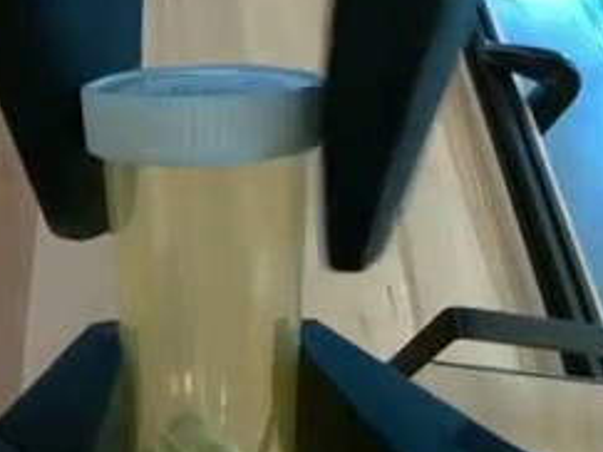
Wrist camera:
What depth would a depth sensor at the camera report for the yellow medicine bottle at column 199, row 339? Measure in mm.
About 89 millimeters
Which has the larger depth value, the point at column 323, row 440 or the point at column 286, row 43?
The point at column 286, row 43
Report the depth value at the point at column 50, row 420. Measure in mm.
About 73 millimeters
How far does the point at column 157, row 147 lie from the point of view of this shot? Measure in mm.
About 82 millimeters
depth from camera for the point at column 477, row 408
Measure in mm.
About 286 millimeters
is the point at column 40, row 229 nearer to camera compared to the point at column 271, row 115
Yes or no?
No
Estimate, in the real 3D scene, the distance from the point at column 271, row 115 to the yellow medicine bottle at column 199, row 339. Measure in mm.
About 26 millimeters
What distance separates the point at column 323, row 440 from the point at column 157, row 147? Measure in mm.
About 35 millimeters
